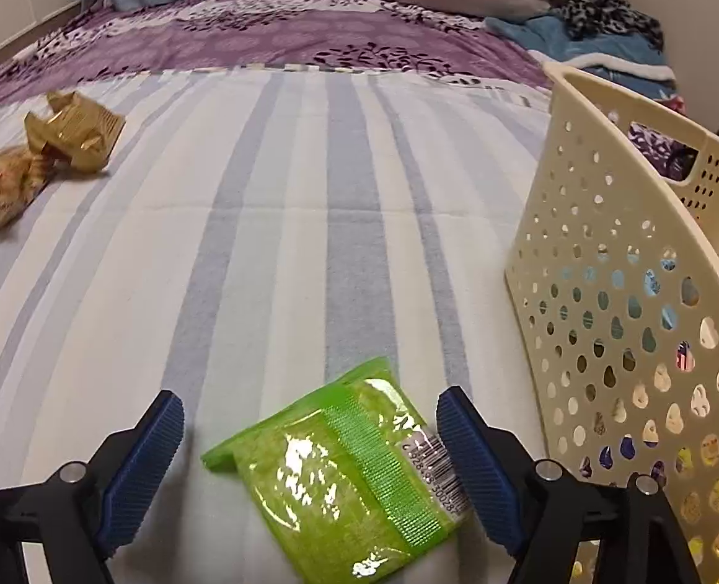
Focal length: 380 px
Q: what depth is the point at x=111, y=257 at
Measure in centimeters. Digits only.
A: 16.9
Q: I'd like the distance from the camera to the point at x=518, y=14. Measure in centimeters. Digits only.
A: 89.8
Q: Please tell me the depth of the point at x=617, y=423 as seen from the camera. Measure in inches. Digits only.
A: 3.6
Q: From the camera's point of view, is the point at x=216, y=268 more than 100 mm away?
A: Yep
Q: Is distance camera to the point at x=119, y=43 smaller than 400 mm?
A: Nope
